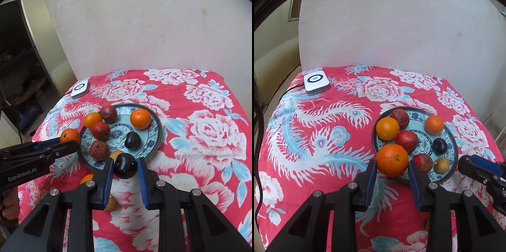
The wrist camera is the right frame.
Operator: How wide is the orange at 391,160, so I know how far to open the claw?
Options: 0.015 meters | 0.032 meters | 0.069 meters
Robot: 0.032 meters
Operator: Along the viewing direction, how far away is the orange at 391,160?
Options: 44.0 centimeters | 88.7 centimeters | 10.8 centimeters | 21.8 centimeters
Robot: 10.8 centimeters
